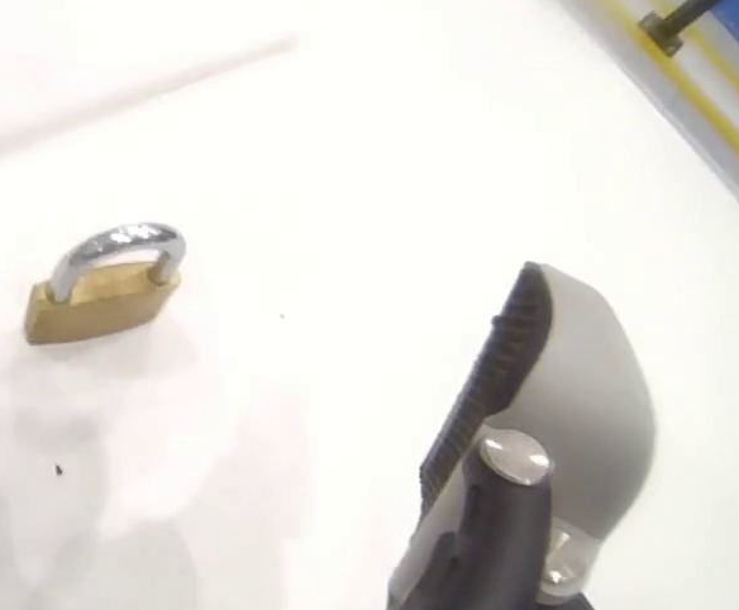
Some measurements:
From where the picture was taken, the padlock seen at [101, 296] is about 0.169 meters away.
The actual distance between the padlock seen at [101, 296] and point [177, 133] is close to 0.097 meters.
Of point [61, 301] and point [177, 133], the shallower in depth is point [61, 301].
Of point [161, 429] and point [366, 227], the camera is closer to point [161, 429].
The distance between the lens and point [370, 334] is 0.254 meters.
